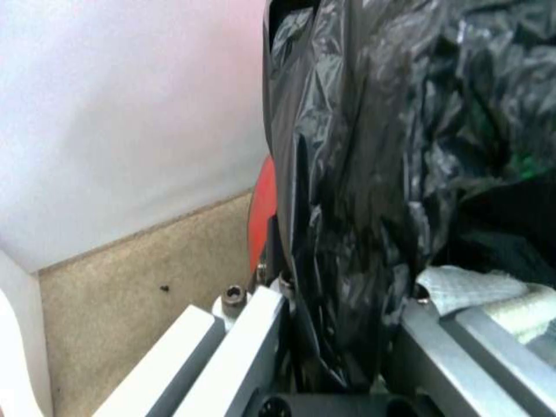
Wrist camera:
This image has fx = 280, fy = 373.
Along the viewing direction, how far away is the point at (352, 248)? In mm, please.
72 millimetres
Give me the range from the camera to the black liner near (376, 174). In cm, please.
6.6 centimetres
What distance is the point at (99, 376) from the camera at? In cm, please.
33.6 centimetres
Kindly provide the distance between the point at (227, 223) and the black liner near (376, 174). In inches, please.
15.5 inches
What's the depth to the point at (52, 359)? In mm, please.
335 millimetres
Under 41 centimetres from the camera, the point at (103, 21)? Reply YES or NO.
YES
